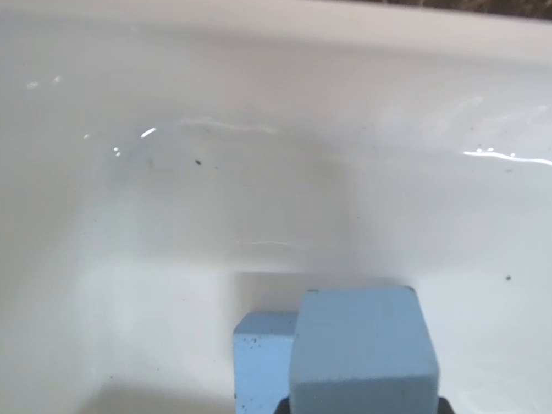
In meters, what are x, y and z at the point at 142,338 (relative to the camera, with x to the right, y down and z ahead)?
(-0.046, 0.045, 0.150)

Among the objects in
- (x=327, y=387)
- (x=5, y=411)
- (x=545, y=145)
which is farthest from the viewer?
(x=5, y=411)

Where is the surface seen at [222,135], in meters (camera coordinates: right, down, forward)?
(-0.016, -0.022, 0.131)

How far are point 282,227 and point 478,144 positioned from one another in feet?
0.228

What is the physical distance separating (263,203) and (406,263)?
0.052 metres

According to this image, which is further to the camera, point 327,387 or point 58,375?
point 58,375

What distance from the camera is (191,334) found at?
0.144 metres

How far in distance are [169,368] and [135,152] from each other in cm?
7.4

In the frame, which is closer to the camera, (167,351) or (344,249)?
(344,249)

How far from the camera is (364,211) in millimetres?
120

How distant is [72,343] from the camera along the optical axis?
0.478ft

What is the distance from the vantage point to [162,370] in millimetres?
149

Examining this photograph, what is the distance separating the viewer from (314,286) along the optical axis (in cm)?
12.9

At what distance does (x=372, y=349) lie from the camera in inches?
2.91

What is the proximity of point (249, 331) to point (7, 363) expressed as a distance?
0.067 metres

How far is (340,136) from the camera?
0.388 feet

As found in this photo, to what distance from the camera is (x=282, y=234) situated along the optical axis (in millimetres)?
129

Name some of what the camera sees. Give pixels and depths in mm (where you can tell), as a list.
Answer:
- white tub [238, 23]
- light blue cube [361, 389]: 69 mm
